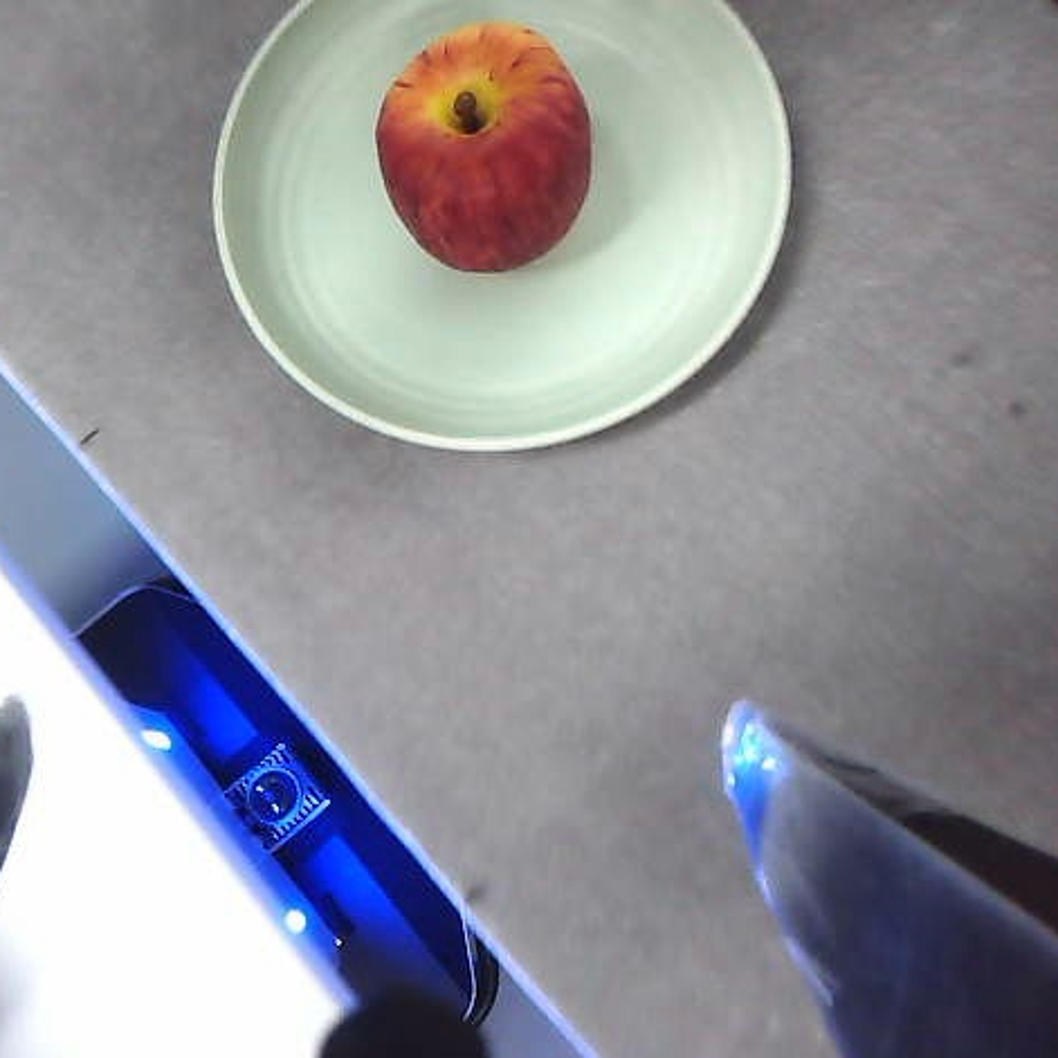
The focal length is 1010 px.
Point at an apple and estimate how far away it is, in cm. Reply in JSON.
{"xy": [481, 149], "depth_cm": 30.9}
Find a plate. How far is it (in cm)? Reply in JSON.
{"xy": [639, 295], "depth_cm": 36.6}
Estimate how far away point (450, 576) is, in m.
0.364
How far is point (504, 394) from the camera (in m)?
0.366
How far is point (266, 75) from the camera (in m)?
0.396
